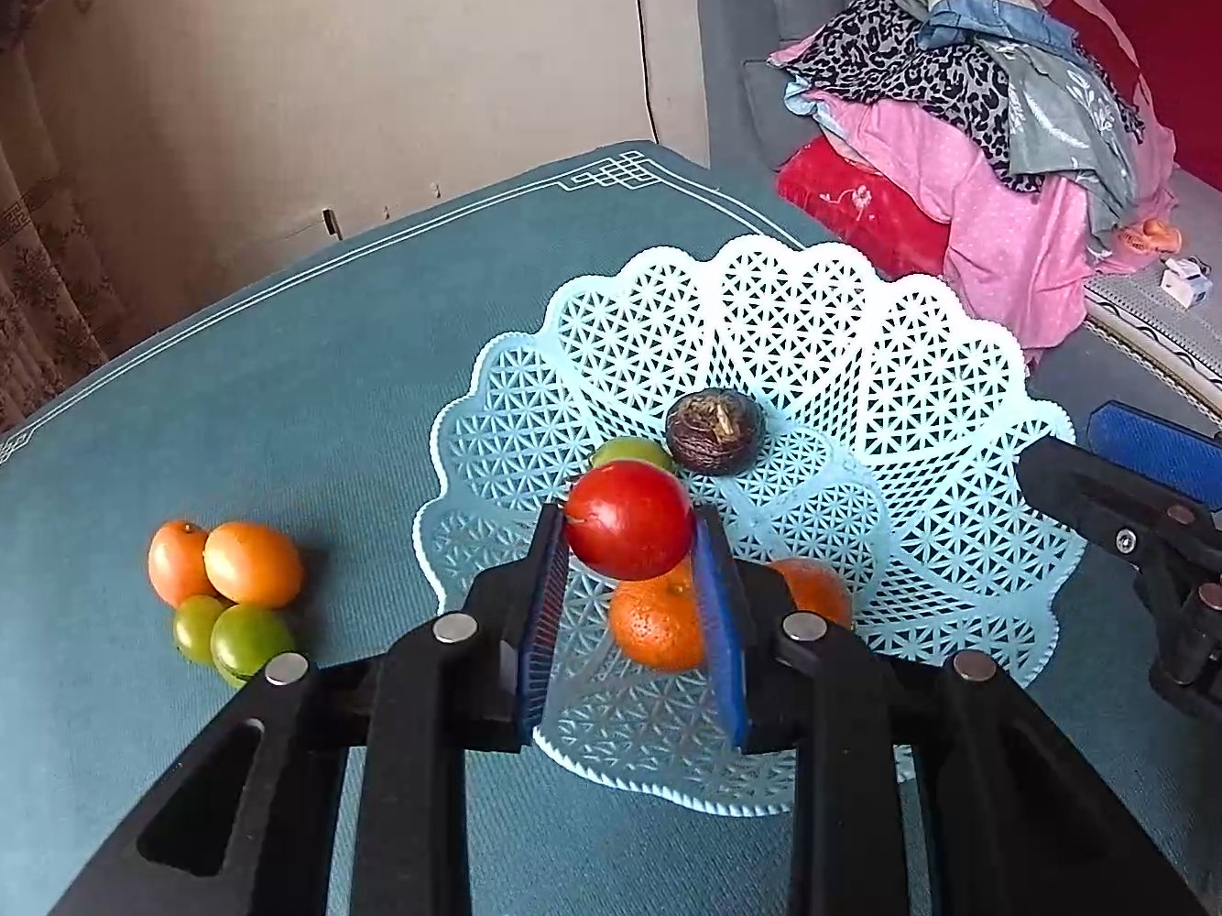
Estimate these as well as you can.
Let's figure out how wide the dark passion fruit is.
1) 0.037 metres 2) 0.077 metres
1)
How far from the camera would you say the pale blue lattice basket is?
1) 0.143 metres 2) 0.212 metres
2)
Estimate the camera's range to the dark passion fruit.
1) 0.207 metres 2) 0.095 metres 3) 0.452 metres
1)
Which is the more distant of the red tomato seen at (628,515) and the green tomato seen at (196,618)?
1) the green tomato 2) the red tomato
1)
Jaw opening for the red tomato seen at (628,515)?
0.026 metres
